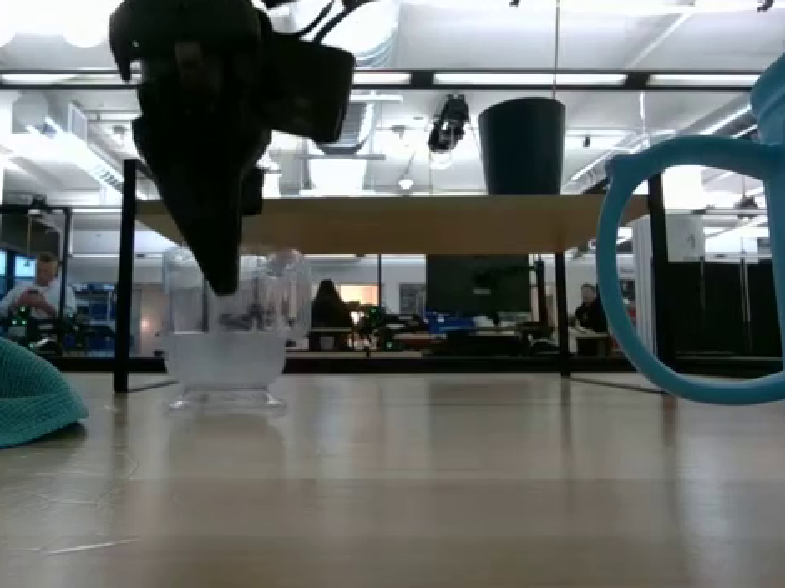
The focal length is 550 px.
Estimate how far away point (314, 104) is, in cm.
29.2
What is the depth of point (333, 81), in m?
0.279
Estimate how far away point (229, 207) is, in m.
0.262
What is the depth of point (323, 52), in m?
0.282
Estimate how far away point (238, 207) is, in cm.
26.3
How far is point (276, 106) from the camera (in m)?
0.299
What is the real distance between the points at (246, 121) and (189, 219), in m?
0.053
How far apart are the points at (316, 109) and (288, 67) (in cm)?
2.8
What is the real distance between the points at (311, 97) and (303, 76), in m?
0.013
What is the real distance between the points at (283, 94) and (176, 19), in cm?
9.8
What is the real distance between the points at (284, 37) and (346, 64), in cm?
3.5
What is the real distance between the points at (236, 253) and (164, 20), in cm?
10.6
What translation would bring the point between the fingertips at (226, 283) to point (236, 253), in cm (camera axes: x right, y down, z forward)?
0.6, -1.4, -0.4
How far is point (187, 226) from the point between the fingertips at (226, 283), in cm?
3.3
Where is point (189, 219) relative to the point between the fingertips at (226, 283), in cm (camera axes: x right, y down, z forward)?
-1.6, -3.0, -0.9
